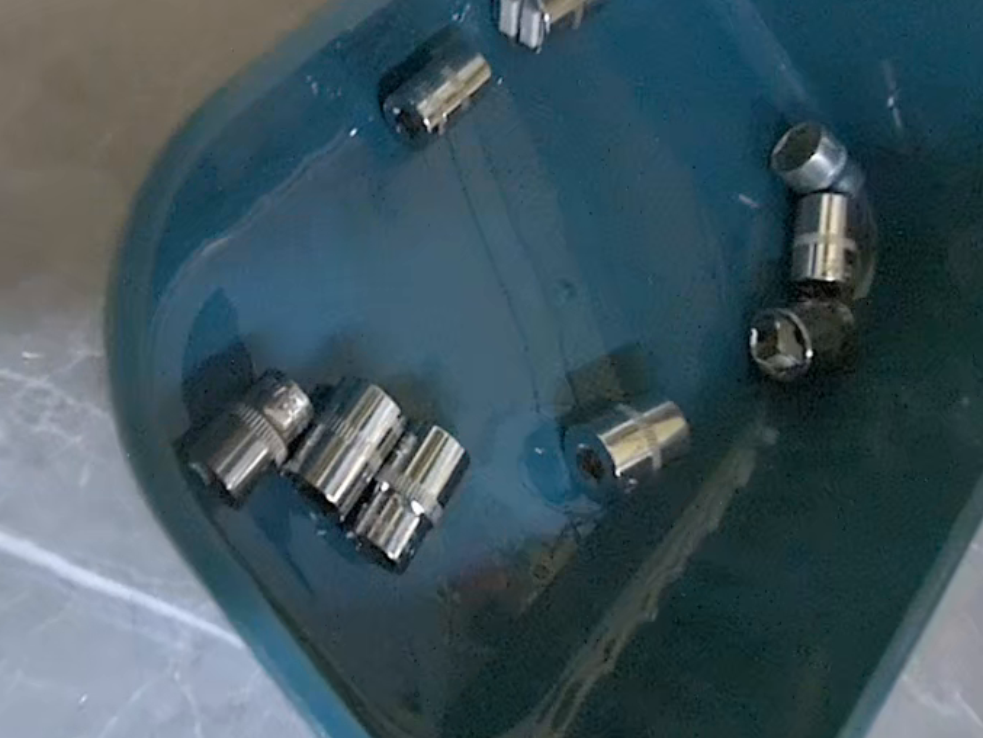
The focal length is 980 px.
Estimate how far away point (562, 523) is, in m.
0.24
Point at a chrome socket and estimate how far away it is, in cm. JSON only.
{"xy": [420, 474], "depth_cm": 22.6}
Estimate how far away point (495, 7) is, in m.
0.26
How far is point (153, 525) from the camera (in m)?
0.20
